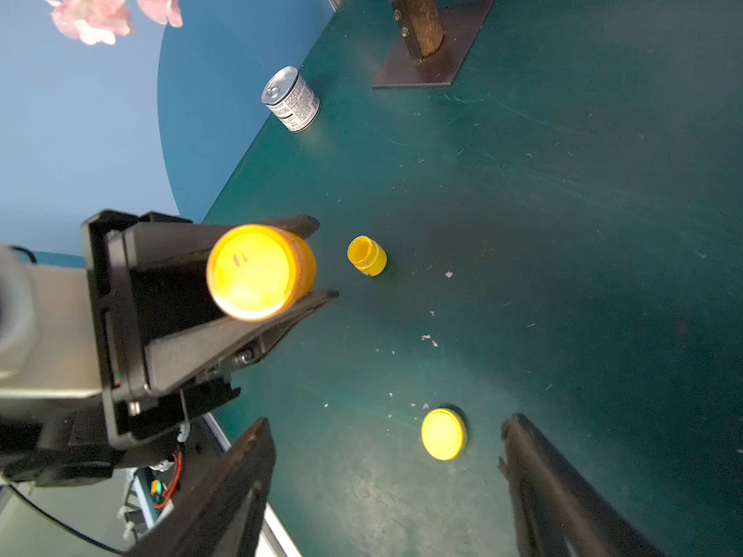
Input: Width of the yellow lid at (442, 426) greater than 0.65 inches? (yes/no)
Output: yes
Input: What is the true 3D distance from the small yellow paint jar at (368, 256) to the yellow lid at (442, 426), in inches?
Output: Around 6.3 inches.
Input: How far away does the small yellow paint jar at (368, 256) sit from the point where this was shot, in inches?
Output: Somewhere near 12.7 inches.
